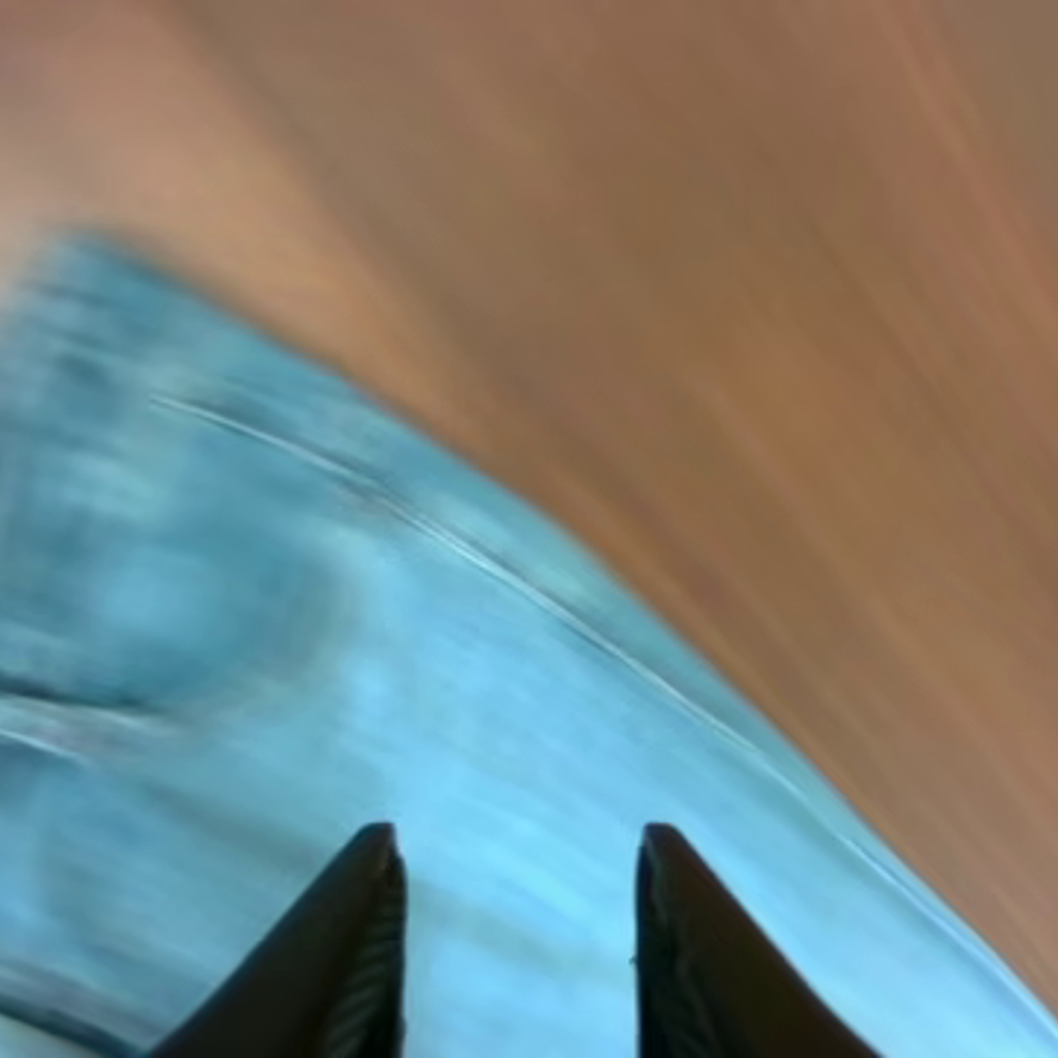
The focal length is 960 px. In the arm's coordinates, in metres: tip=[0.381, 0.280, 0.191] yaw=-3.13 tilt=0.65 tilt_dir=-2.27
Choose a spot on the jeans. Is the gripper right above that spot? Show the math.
Jeans: pixel (168, 630)
Where the gripper would land: (213, 654)
Error right in the image ≈ -0.012 m
Error up in the image ≈ 0.007 m
Image right, in the arm's axes = (cos(yaw), sin(yaw)) = (cos(-3.13), sin(-3.13)) = (-1.000, -0.012)
Image up, in the arm's axes = (-sin(yaw), cos(yaw)) = (0.012, -1.000)
Move = error right × image right + error up × image up = -0.012 × (-1.000, -0.012) + 0.007 × (0.012, -1.000) = (0.012, -0.007) m
New position = tip + move = (0.381, 0.280) + (0.012, -0.007) = (0.393, 0.273) m
Length of the move = √(0.012² + (-0.007)²) = 0.014 m
Lined up (within 0.02 m)? 0.014 < 0.02, so yes
